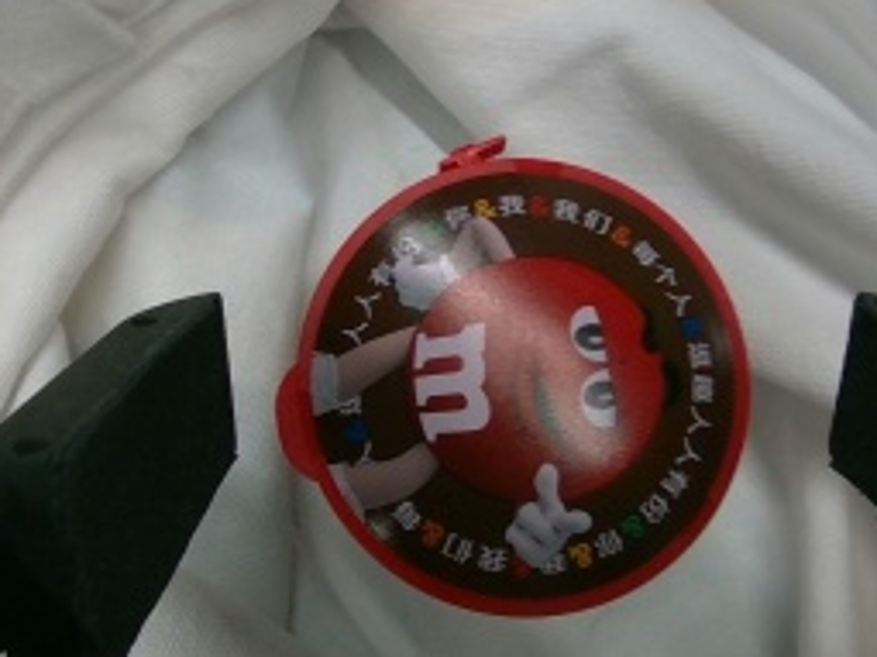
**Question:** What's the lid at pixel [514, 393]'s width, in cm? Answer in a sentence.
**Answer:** Measured across, the lid at pixel [514, 393] comes to 6.3 cm.

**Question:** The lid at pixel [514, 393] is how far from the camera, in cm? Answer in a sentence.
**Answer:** Relative to the camera, the lid at pixel [514, 393] sits at a depth of 10.1 cm.

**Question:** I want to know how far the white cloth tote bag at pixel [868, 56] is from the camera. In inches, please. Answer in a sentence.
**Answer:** In this image, the depth of the white cloth tote bag at pixel [868, 56] is roughly 6.0 in.

